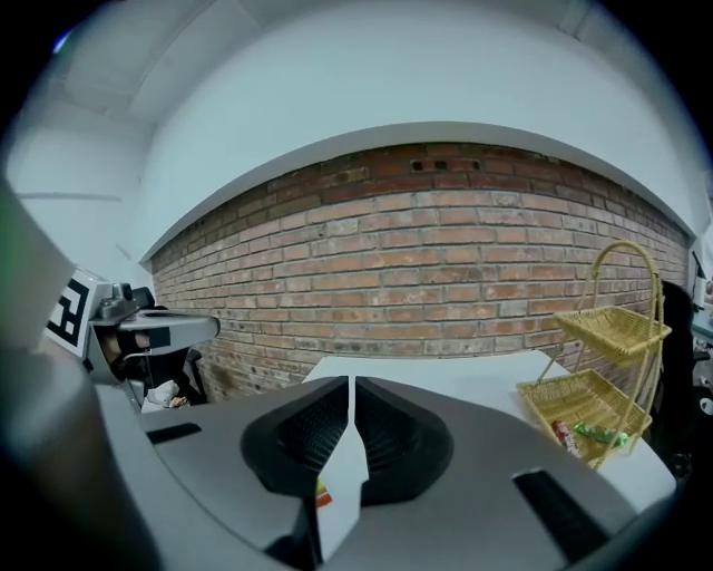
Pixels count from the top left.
Q1. Check whether the distance from the camera to the point at column 403, row 160 is below 10 inches.
A. Yes
B. No
A1. B

Q2. How far away from the viewer does the point at column 375, row 204 sit?
A. 9 inches
B. 19 inches
C. 4 inches
A2. B

Q3. How much distance separates the camera from the point at column 303, row 141?
A. 22 inches
B. 33 inches
C. 10 inches
D. 15 inches
A3. D

Q4. Let me know the depth of the point at column 368, row 334.
A. 13 inches
B. 22 inches
A4. B

Q5. what is distance between the point at column 347, row 315 and the point at column 368, row 334
A. 4 inches
B. 2 inches
A5. A

Q6. Work out how far the point at column 289, row 282 is from the camera's viewpoint.
A. 24 inches
B. 48 inches
C. 95 inches
D. 188 inches
A6. A

Q7. Find the distance between the point at column 333, row 284 and the camera.
A. 16 inches
B. 22 inches
C. 32 inches
A7. B

